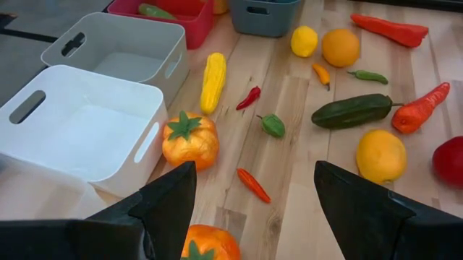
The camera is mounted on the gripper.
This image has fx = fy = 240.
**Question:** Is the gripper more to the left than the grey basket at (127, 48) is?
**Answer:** No

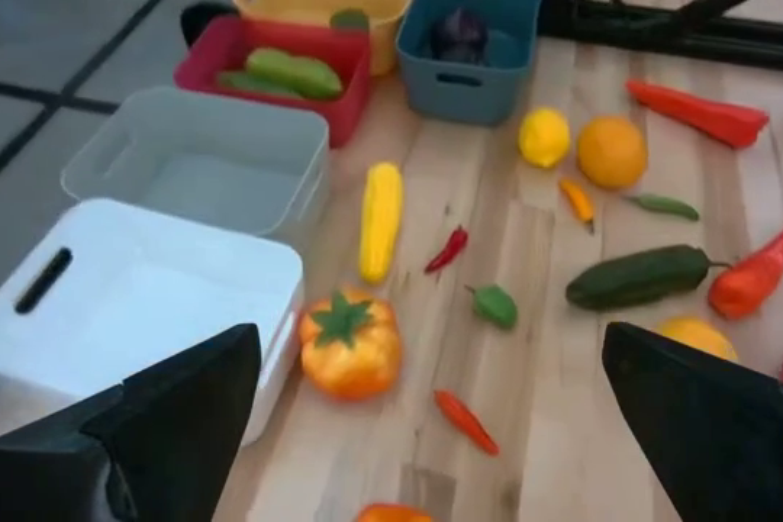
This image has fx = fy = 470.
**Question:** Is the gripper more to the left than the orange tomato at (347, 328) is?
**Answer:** No

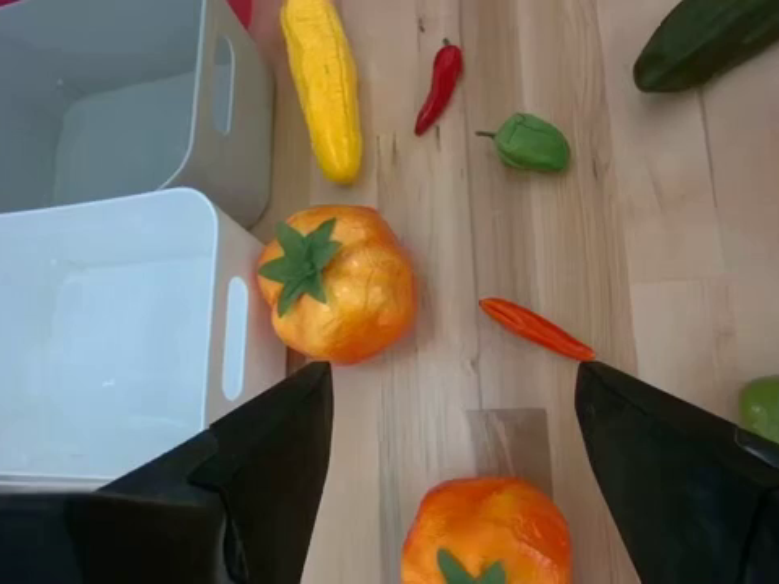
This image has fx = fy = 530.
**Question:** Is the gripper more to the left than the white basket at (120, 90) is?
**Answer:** No

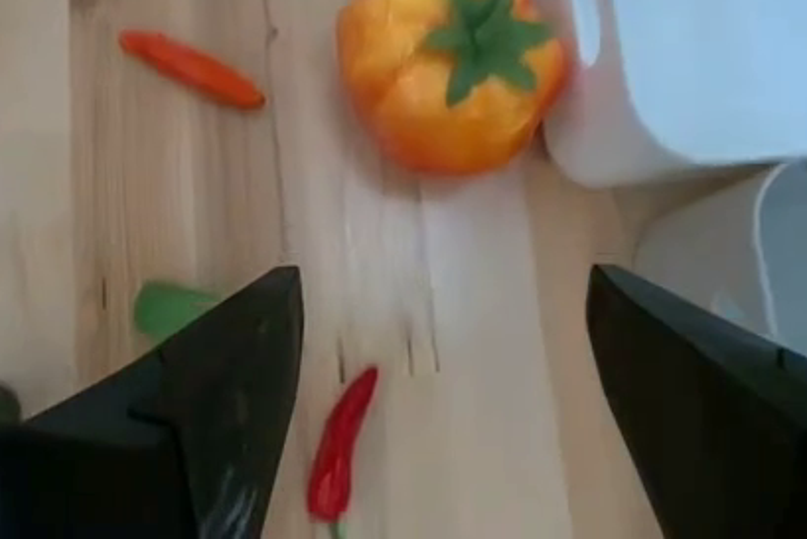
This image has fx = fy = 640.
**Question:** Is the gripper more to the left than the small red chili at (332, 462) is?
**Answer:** No

